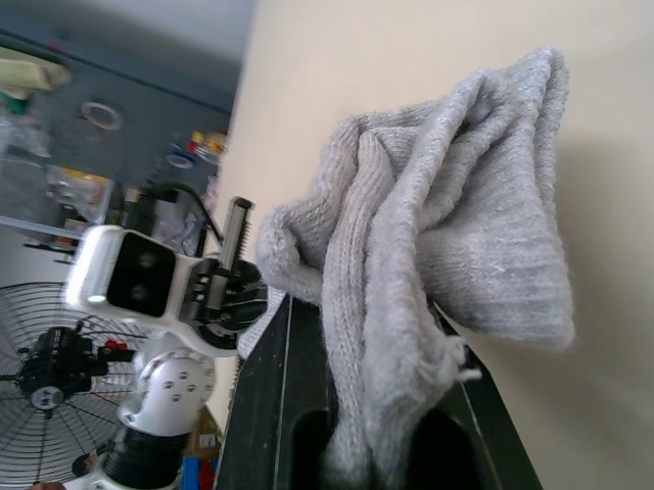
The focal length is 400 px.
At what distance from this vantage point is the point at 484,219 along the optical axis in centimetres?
7.8

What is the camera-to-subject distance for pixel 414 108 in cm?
9.7

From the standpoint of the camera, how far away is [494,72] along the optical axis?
0.085 metres

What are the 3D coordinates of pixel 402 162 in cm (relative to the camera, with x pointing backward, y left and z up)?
(-8.7, -1.6, 1.7)

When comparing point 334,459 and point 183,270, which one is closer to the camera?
point 334,459

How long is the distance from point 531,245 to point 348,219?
0.103ft

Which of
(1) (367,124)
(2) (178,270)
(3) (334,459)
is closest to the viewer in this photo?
(3) (334,459)

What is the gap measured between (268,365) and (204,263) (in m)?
0.192

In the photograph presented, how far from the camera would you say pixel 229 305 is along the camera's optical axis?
238 mm

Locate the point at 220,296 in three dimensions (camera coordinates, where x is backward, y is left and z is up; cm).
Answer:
(-23.6, 6.3, -3.2)

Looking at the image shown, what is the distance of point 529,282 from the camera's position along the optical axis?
0.215 ft

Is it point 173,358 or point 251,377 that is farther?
point 173,358

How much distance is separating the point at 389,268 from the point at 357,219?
0.014 metres

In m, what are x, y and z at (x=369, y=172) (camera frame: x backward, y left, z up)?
(-0.082, -0.009, 0.014)

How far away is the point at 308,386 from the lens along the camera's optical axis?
2.33 inches

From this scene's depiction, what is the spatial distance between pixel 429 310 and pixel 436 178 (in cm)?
2.9

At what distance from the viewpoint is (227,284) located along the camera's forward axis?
0.789 ft

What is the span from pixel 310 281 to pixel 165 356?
10.28 inches

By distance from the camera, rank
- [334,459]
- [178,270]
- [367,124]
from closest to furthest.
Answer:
[334,459]
[367,124]
[178,270]

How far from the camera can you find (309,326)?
67mm

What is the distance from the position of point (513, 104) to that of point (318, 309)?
60 mm

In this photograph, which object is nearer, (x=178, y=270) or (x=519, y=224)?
(x=519, y=224)

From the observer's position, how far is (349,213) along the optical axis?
75 millimetres
